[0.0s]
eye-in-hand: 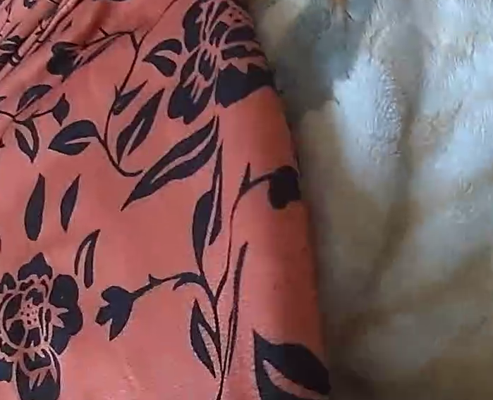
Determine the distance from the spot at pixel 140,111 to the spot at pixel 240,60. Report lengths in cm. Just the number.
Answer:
5.1
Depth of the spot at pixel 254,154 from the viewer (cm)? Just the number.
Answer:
11.3
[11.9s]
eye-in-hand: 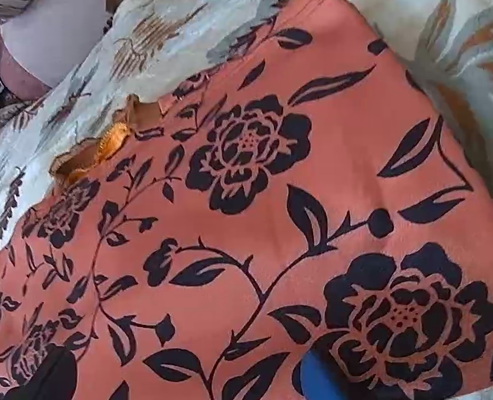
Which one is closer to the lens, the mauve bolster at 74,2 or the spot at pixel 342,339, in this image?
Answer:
spot at pixel 342,339
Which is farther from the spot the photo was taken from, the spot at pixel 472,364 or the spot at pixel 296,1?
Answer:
spot at pixel 296,1
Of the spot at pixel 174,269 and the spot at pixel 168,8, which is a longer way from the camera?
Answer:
spot at pixel 168,8
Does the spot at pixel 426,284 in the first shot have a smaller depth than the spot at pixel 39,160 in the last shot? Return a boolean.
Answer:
True
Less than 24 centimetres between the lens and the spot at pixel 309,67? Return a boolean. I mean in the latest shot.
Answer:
True
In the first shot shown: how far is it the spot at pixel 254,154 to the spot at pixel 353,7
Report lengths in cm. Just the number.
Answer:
6.0
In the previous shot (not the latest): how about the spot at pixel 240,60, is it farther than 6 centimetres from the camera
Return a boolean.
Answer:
True
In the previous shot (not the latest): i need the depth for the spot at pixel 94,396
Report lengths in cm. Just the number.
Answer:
13.4
